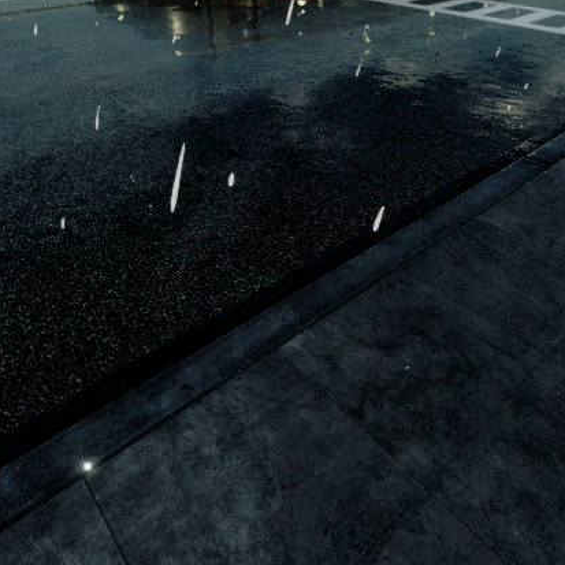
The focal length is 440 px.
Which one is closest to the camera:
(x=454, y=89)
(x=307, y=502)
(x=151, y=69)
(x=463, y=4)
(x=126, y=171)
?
(x=307, y=502)

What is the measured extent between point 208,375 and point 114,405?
0.60 m

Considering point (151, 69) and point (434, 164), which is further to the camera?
point (151, 69)

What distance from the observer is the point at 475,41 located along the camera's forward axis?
1041 cm

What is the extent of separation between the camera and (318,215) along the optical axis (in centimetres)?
482

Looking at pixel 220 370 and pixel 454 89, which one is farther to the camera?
pixel 454 89

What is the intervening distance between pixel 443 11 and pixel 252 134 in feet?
34.5

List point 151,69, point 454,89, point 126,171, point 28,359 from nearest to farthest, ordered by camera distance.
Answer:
point 28,359, point 126,171, point 454,89, point 151,69

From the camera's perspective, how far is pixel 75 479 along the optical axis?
2412 millimetres

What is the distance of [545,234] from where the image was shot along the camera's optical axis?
161 inches

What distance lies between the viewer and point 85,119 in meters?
6.86

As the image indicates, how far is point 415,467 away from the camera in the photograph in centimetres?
247

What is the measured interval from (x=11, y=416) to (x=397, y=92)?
753 cm

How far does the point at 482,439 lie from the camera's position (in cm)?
258

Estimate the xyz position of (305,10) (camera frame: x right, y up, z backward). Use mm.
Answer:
(721, 8461, -13322)

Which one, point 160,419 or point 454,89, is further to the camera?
point 454,89

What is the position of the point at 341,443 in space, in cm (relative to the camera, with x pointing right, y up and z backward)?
(34, -93, -257)

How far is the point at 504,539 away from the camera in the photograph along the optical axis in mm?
2199

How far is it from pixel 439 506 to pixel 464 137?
5504mm

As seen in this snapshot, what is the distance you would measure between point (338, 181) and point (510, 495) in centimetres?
389

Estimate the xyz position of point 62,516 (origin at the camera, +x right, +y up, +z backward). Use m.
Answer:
(-1.13, -1.20, -2.28)

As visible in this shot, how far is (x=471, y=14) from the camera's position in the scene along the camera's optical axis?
12797 millimetres

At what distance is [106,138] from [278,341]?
189 inches
